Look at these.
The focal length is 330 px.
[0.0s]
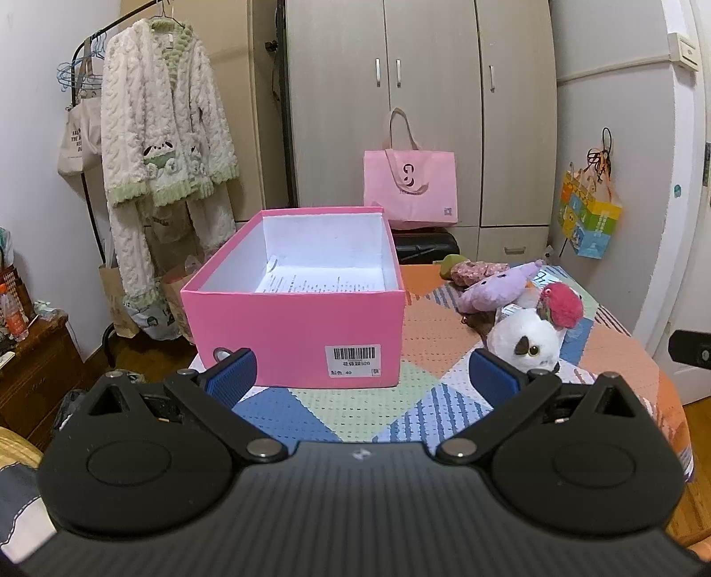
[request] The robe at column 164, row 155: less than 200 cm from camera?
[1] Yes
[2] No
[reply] 1
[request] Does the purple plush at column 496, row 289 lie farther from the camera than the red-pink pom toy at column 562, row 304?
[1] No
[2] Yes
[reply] 2
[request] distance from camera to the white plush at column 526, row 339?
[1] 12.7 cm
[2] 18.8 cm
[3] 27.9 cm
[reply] 3
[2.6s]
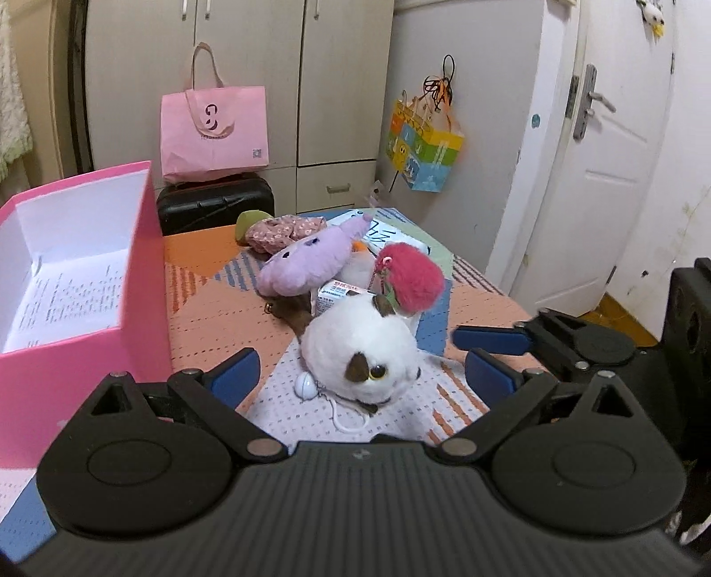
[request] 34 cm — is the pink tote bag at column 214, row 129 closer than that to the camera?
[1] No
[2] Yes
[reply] 1
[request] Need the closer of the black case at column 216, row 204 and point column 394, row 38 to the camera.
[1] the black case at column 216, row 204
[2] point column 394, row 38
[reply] 1
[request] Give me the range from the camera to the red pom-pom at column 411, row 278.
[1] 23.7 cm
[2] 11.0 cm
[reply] 1
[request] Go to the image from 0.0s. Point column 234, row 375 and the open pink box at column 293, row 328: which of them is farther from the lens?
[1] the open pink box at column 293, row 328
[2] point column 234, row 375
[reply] 1
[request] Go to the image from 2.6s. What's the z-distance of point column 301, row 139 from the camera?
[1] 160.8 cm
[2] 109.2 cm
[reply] 2
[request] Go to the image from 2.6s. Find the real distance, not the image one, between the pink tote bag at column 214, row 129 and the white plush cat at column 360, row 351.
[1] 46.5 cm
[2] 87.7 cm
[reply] 2
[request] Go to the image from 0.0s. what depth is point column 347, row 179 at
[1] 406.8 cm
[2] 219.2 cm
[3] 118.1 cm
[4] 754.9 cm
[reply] 3
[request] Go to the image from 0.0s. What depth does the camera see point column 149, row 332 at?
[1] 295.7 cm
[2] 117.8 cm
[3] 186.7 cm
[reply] 2
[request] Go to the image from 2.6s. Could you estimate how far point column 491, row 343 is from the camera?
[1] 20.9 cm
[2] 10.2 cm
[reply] 1
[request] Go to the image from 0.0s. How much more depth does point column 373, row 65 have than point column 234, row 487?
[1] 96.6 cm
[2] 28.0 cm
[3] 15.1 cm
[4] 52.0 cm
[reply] 1
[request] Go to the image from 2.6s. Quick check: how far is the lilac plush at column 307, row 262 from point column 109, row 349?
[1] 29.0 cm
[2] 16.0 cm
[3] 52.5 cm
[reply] 2
